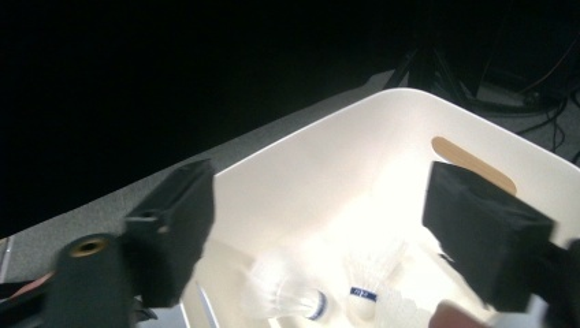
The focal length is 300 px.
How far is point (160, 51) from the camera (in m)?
1.017
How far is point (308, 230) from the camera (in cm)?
34.5
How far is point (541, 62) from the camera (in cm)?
113.8
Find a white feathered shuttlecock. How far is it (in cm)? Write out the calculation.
Pixel: (375, 254)
Endpoints: (344, 262), (384, 280)
Apparent span = sqrt((384 - 344)^2 + (280 - 262)^2) = 44 px
Physical span: about 4.4 cm
Distance from the camera = focal length * physical span / apparent span = 300 * 4.4 / 44 = 30.0 cm
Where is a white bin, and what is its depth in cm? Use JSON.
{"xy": [345, 168], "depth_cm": 32.8}
